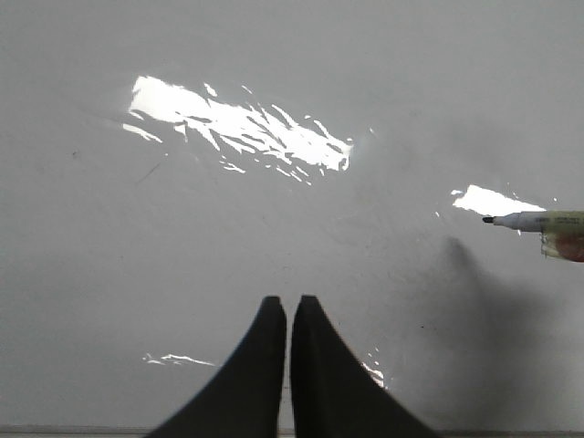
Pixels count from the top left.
- the whiteboard at pixel (183, 237) depth value (mm): 247
- closer one (the spot at (171, 114), the marker at pixel (538, 222)): spot at (171, 114)
- the spot at (240, 230) range from camera (mm): 265
- distant one of the spot at (394, 335), the spot at (165, 413): spot at (394, 335)
- the spot at (353, 55) depth (mm): 334
- depth of the spot at (230, 273) (mm): 257
